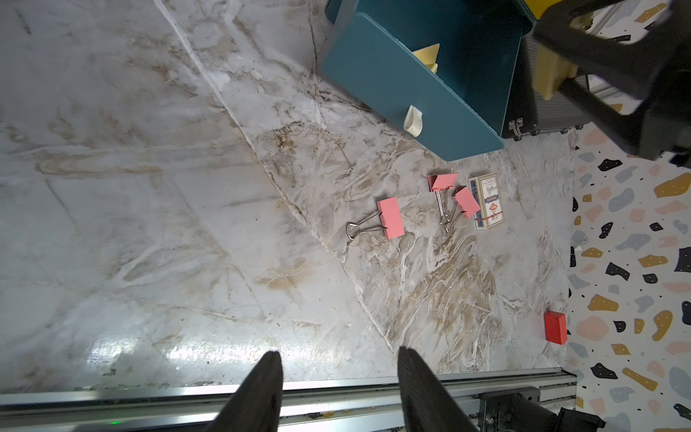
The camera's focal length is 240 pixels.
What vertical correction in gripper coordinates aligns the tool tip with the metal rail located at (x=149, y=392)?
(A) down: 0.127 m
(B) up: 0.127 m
A
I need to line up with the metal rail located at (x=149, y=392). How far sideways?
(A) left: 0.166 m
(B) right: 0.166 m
A
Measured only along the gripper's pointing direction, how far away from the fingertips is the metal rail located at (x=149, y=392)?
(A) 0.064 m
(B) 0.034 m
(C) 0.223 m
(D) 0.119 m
A
